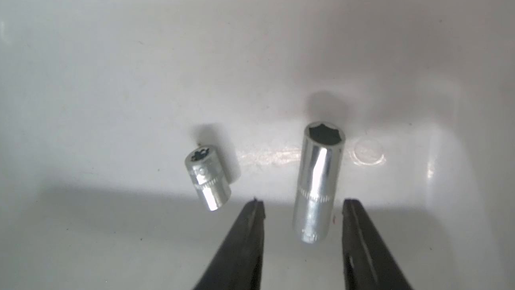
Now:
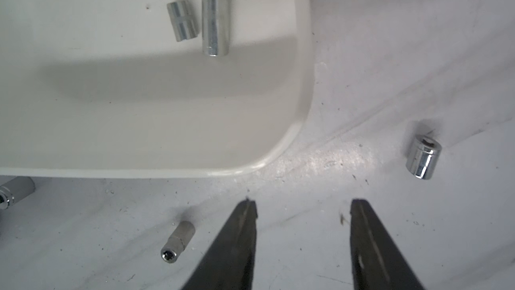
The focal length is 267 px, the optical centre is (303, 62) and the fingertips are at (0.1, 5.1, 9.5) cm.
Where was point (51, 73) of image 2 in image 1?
[57, 195]
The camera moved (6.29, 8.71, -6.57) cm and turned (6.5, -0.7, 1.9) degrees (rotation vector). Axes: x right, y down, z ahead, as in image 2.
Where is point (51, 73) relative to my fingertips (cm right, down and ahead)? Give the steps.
Match in image 1: (57, 195)
Lens distortion: small
Corrected for the turn = (57, 195) rotated by (-6.5, 0.7, -1.9) degrees = (52, 242)
Disparity in y = 242 - 73 = 169 px
Pixels from centre = 242 - 62 = 180 px
Depth = (focal length * move down - pixels from centre * move ahead) / disparity = (267 * 8.71 - 180 * (-6.57)) / 169 = (2325.57 - (-1182.6)) / 169 = 3508.17 / 169 = 20.8 cm
Right of the camera = (x - centre x) * depth / focal length = (51 - 303) * 20.8 / 267 = -19.6 cm
Down from the camera = (y - centre y) * depth / focal length = (73 - 62) * 20.8 / 267 = 0.9 cm
From the fingertips = (right, down, depth) - fingertips = (-19.6, 0.9, 20.8) - (0.1, 5.1, 9.5) = (-19.7, -4.2, 11.3) cm
If I closed now, would that point be between the fingertips? no
